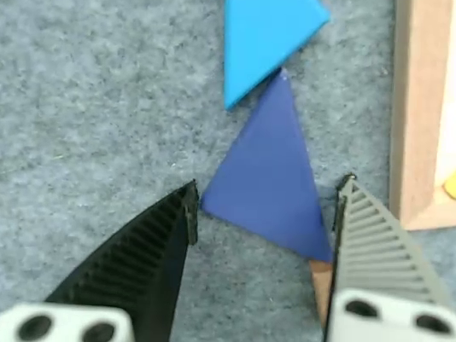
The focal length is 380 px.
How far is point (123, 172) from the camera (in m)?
0.120
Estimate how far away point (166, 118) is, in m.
0.112
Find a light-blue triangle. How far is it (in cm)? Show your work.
Location: (272, 13)
Edges: (225, 20), (326, 20)
Span in pixels = 326 - 225 = 101 px
True span ≈ 2.3 cm
Depth = focal length · true span / span in pixels = 380 · 2.3 / 101 = 8.7 cm
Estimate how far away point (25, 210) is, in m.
0.127
